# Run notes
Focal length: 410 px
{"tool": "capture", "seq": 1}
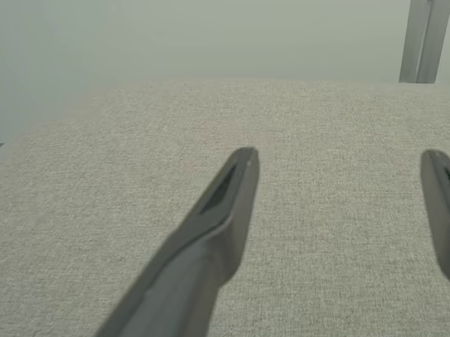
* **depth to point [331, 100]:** 16.5 inches
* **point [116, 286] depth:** 10.1 inches
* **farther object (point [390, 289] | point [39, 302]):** point [39, 302]
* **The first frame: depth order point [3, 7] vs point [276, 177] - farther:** point [3, 7]
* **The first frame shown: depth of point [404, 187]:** 11.2 inches
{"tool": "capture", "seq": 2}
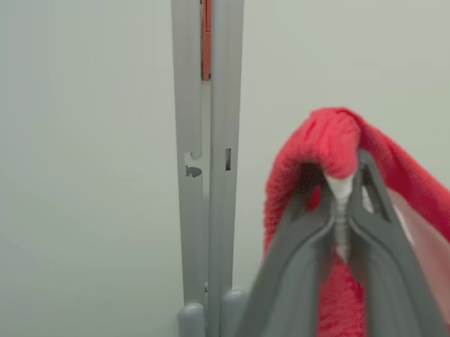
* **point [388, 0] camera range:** 21.0 inches
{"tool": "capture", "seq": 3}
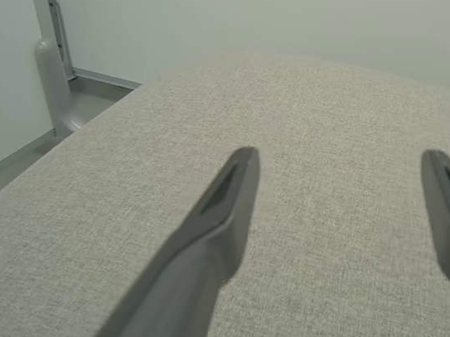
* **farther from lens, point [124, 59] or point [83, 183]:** point [124, 59]
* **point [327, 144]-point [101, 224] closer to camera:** point [101, 224]
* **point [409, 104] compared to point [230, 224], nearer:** point [230, 224]
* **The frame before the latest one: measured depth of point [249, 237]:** 26.3 inches
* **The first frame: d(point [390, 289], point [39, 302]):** 7.7 inches
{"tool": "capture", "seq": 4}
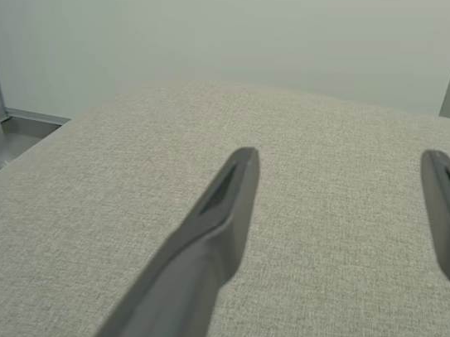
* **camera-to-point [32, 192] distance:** 13.5 inches
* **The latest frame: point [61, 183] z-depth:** 13.6 inches
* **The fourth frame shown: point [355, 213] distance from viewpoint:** 11.7 inches
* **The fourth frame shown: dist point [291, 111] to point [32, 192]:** 9.8 inches
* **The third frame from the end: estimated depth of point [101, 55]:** 19.1 inches
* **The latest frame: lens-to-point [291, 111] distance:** 17.5 inches
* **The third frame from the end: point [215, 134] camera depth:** 22.3 inches
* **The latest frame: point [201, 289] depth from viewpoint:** 3.0 inches
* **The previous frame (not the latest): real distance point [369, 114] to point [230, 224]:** 12.0 inches
